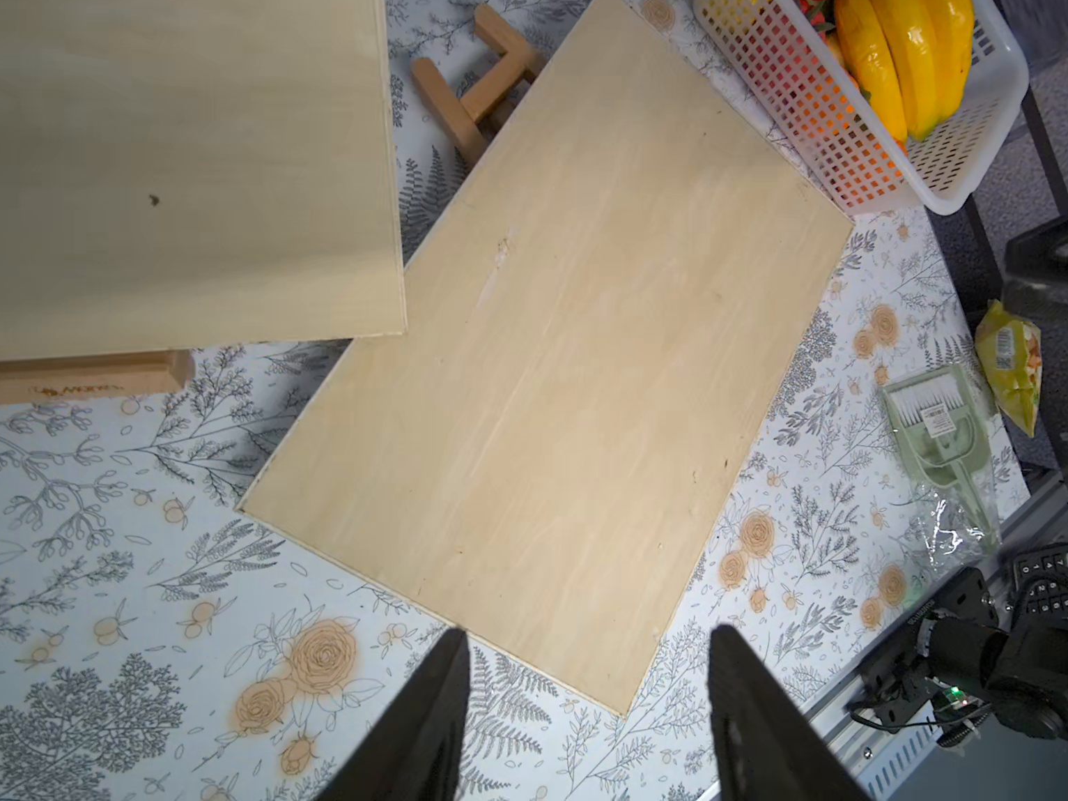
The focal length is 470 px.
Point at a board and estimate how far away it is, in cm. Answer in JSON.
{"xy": [509, 456], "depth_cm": 32.7}
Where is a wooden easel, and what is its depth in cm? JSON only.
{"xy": [458, 113], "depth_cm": 37.7}
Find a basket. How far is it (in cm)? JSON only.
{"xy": [876, 178], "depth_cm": 46.2}
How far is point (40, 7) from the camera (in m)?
0.147
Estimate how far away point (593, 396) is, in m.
0.348
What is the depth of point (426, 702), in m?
0.073
